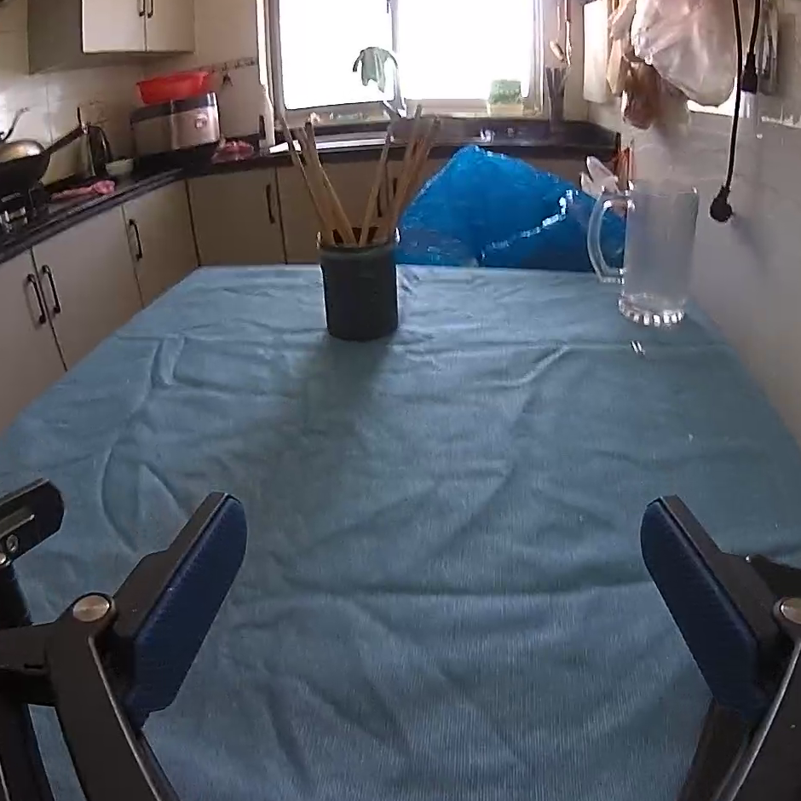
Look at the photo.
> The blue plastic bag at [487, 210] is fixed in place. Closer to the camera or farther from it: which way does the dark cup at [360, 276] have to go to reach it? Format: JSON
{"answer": "farther"}
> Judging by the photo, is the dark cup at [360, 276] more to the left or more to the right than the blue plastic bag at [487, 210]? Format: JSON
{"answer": "left"}
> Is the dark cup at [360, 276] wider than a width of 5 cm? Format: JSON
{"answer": true}
